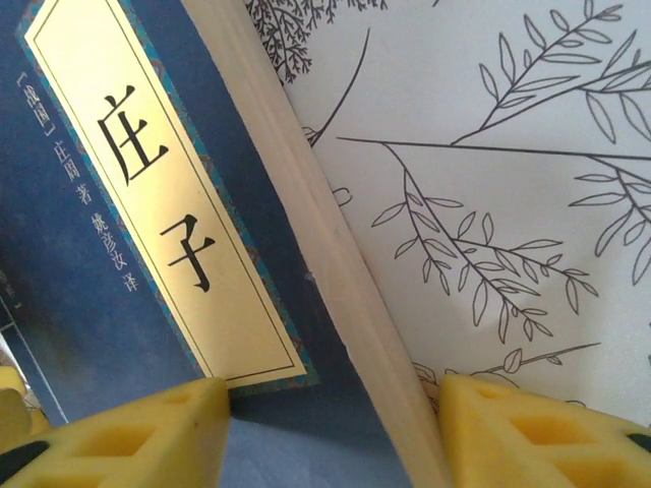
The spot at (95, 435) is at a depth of 68 mm.
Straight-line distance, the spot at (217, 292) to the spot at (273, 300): 16 mm.
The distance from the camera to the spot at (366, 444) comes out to 88 mm.
